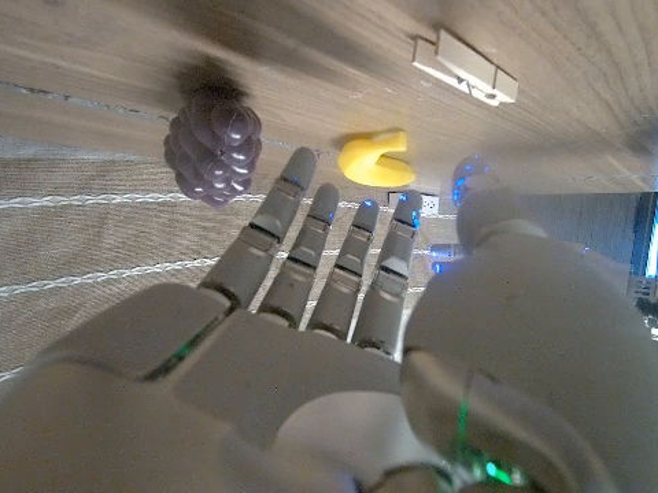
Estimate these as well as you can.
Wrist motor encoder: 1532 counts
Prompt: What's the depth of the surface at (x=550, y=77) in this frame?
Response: about 0.159 m

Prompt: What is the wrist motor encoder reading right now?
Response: The wrist motor encoder reads 1532 counts.

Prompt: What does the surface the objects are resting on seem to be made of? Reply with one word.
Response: Wood

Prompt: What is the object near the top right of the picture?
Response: A clothespin

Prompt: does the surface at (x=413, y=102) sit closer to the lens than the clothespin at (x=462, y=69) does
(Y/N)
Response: N

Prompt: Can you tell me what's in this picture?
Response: A grey robotic hand reaches toward a wooden surface holding a purple bunch of toy grapes, a curved yellow object and a pale clothespin.

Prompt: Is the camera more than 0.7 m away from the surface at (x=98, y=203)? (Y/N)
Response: N

